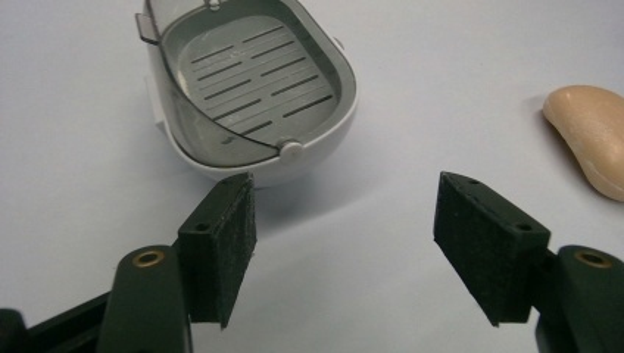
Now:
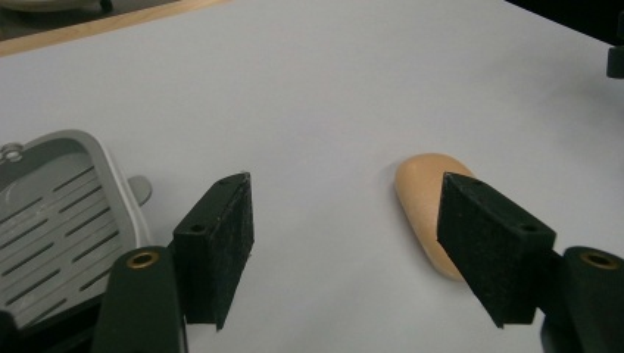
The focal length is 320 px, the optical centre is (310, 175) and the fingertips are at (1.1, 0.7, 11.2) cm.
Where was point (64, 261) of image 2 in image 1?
[263, 93]
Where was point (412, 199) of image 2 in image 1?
[574, 118]
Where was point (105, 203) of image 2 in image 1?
[299, 54]
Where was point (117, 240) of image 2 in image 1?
[316, 82]
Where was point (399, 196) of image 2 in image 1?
[552, 119]
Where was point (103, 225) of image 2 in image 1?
[300, 70]
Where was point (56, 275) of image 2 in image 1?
[258, 103]
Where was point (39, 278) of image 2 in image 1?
[242, 103]
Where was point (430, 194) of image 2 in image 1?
[595, 114]
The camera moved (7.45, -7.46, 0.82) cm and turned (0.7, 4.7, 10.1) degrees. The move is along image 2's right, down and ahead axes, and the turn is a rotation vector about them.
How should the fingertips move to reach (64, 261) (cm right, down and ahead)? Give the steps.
In image 1: (263, 93)
Lens distortion: small
Without the rotation = (263, 93) rotated by (-0.7, -4.7, -10.1) degrees = (222, 108)
Parallax in x = 222 - 64 = 158 px
Pixels from centre = 222 - 310 = -88 px
Depth = (focal length * move right - pixels from centre * move ahead) / parallax = (320 * 7.45 - (-88) * 0.82) / 158 = (2384 - (-72.16)) / 158 = 2456.16 / 158 = 15.5 cm
Right of the camera ~ -12.1 cm
Down from the camera ~ 4.2 cm
From the fingertips = (right, down, depth) - fingertips = (-12.1, 4.2, 15.5) - (1.1, 0.7, 11.2) = (-13.2, 3.5, 4.3) cm
Between the fingers? no
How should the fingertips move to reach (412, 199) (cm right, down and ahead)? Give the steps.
In image 1: (574, 118)
Lens distortion: small
Without the rotation = (574, 118) rotated by (-0.7, -4.7, -10.1) degrees = (520, 85)
Parallax in y = 85 - 199 = -114 px
Pixels from centre = 85 - 175 = -90 px
Depth = (focal length * move down - pixels from centre * move ahead) / parallax = (320 * (-7.46) - (-90) * 0.82) / (-114) = (-2387.2 - (-73.8)) / (-114) = -2313.4 / (-114) = 20.3 cm
Right of the camera = (x - centre x) * depth / focal length = (412 - 310) * 20.3 / 320 = 6.5 cm
Down from the camera = (y - centre y) * depth / focal length = (199 - 175) * 20.3 / 320 = 1.5 cm
From the fingertips = (right, down, depth) - fingertips = (6.5, 1.5, 20.3) - (1.1, 0.7, 11.2) = (5.4, 0.8, 9.1) cm
Between the fingers? no
